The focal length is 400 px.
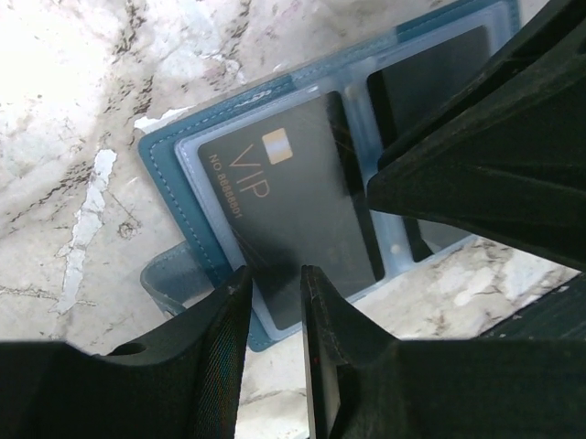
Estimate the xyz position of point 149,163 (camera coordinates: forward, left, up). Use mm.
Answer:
(134, 48, 19)

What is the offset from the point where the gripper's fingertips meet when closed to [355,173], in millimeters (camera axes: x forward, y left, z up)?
(6, -31, 38)

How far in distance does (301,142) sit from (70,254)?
91mm

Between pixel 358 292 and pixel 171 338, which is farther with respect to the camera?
pixel 358 292

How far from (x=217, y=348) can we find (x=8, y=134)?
0.098 metres

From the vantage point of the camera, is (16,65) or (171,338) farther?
(16,65)

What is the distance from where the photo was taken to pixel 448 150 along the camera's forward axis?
113 mm

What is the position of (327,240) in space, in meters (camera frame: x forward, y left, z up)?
(0.161, -0.014, -0.008)

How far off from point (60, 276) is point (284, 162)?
0.295 ft

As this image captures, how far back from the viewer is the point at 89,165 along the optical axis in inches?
5.20

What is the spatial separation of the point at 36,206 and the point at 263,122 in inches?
3.17

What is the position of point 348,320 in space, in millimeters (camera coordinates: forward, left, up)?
(91, -13, -23)

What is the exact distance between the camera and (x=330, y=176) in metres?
0.152

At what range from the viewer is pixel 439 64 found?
0.150 metres

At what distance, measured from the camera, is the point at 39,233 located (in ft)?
0.440

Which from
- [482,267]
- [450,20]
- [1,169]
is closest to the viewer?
[1,169]

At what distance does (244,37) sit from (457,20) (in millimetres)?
80

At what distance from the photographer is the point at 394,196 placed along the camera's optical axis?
13.2cm

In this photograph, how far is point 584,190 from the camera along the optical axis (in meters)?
0.097

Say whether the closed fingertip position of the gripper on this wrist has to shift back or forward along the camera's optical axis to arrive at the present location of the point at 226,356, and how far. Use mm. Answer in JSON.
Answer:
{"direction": "back", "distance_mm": 60}

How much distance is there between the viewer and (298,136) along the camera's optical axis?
144mm

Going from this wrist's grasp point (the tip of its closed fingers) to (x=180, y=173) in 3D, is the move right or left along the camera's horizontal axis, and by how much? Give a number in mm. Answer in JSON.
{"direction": "left", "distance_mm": 32}

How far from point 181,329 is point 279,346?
10.5cm

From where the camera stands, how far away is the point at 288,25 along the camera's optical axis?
0.137 metres

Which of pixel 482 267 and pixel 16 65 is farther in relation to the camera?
pixel 482 267

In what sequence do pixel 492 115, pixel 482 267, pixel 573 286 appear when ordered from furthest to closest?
pixel 573 286 → pixel 482 267 → pixel 492 115

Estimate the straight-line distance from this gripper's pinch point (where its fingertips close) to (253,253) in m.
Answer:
0.013
